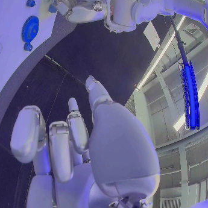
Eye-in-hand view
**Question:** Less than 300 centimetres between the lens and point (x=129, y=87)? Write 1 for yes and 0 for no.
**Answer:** 1

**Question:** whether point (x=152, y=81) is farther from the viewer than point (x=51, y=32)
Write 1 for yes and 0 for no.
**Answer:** 1

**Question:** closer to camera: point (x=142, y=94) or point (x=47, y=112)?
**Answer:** point (x=47, y=112)

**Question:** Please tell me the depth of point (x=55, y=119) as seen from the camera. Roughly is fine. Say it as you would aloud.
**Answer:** sixty-six centimetres

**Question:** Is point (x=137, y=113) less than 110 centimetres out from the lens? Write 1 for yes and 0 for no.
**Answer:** 0

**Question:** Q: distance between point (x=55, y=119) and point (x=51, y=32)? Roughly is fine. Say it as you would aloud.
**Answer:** fifty-nine centimetres

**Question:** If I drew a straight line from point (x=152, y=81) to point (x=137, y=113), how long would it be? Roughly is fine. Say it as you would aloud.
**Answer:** one hundred forty-three centimetres

